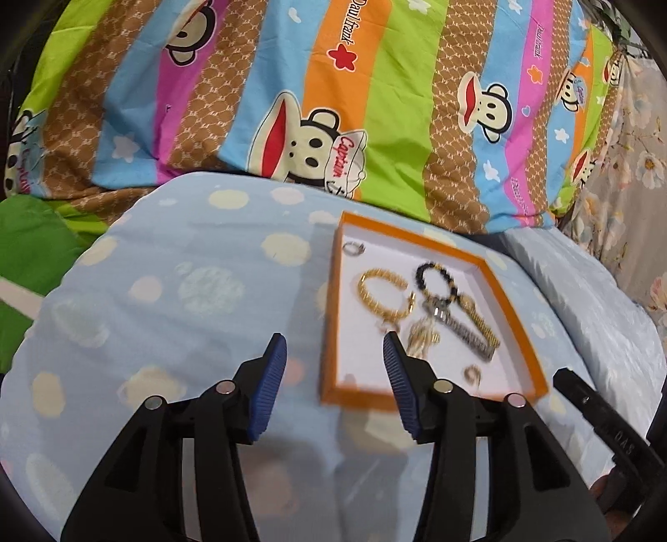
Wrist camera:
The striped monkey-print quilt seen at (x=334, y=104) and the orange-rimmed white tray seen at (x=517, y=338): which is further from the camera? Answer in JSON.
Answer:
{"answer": "striped monkey-print quilt"}
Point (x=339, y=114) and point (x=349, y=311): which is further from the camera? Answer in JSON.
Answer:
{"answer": "point (x=339, y=114)"}
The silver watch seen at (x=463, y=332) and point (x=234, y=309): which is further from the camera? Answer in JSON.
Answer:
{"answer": "silver watch seen at (x=463, y=332)"}
